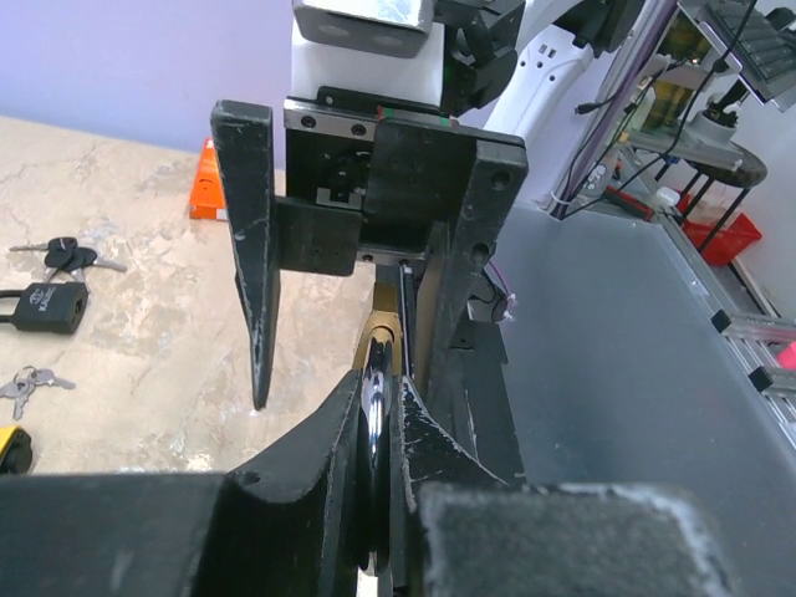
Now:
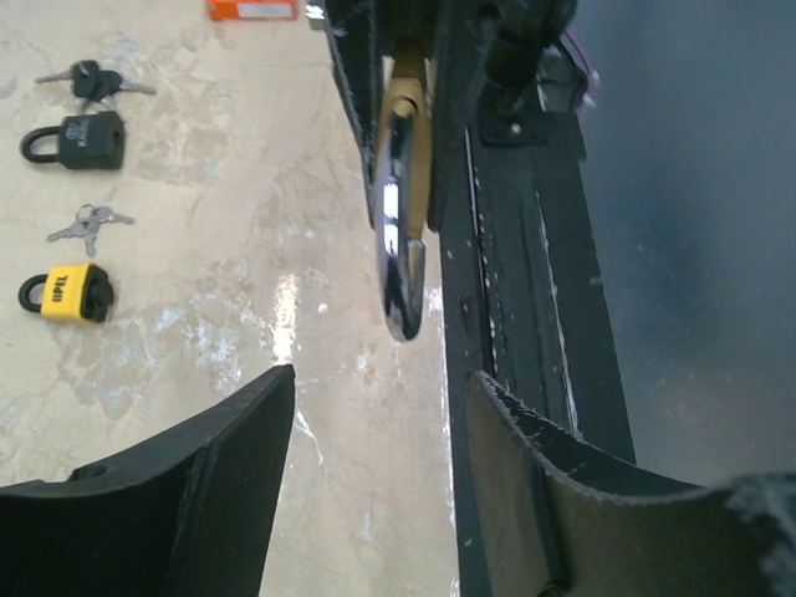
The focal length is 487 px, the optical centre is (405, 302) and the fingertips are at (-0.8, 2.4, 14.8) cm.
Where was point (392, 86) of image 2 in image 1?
[373, 315]
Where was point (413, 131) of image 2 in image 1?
[391, 352]
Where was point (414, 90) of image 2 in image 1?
[393, 321]
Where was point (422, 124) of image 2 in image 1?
[397, 348]
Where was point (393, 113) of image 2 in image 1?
[373, 338]
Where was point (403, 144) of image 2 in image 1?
[385, 361]
